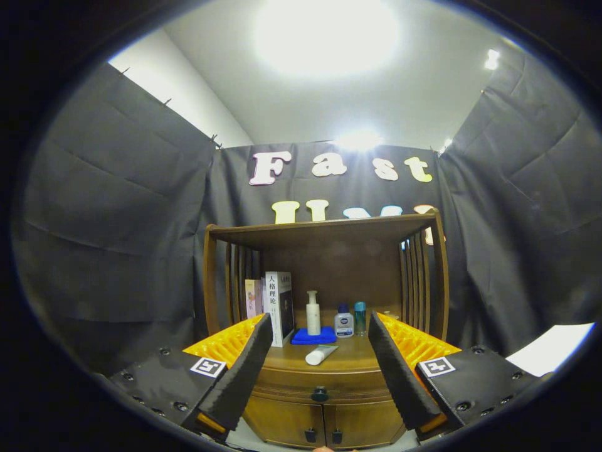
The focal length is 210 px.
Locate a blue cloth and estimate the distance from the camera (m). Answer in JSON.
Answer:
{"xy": [306, 339], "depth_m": 0.512}

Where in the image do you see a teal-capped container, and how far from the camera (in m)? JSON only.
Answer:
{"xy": [360, 317], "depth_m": 0.553}

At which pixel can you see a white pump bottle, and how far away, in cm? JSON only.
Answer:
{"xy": [313, 312], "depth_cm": 58.3}

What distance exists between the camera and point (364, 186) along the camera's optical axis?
1106 millimetres

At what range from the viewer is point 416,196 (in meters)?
1.066

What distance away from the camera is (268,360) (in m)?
0.394

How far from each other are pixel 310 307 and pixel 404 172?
1.050 metres

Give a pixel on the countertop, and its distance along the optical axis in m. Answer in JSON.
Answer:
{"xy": [351, 358], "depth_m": 0.386}

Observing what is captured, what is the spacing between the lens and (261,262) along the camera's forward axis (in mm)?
753

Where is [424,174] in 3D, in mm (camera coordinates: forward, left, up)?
(1113, -783, 391)

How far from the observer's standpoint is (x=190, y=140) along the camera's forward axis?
1118 millimetres

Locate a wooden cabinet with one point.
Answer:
[320,414]

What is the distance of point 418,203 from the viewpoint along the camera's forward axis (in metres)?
1.050

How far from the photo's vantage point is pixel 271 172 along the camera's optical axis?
121.6cm

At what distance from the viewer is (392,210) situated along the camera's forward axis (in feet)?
3.392

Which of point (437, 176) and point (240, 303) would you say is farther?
point (437, 176)

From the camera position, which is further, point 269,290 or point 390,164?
point 390,164

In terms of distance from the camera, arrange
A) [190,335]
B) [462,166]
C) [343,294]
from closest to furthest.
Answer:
1. [343,294]
2. [190,335]
3. [462,166]

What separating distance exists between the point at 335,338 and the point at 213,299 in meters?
0.362

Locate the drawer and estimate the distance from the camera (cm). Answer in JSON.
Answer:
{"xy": [320, 380], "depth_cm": 31.3}

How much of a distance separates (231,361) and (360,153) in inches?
52.32

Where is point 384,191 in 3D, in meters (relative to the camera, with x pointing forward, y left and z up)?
(1.087, -0.471, 0.229)

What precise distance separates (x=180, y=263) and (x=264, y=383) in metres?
0.780
